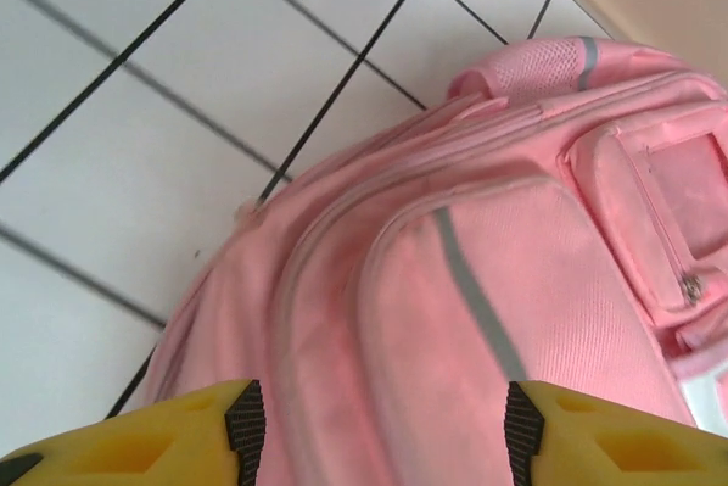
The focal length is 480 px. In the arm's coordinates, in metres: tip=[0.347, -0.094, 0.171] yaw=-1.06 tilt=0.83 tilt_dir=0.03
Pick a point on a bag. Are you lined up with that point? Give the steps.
Bag: at (559, 228)
Where the gripper would land if lowered vertically: (267, 380)
Gap right in the image ~ 0.130 m
Gap up in the image ~ 0.067 m
Image right, in the arm's axes = (cos(yaw), sin(yaw)) = (cos(-1.06), sin(-1.06)) = (0.489, -0.872)
Image up, in the arm's axes = (-sin(yaw), cos(yaw)) = (0.872, 0.489)
Move = gap right * image right + gap up * image up = 0.130 * (0.489, -0.872) + 0.067 * (0.872, 0.489) = (0.122, -0.081) m
Goal = tip + move = (0.347, -0.094) + (0.122, -0.081) = (0.469, -0.175) m
Distance to move = sqrt(0.122**2 + (-0.081)**2) = 0.146 m
Lined up (within 0.02 m)? 0.146 >= 0.02, so no
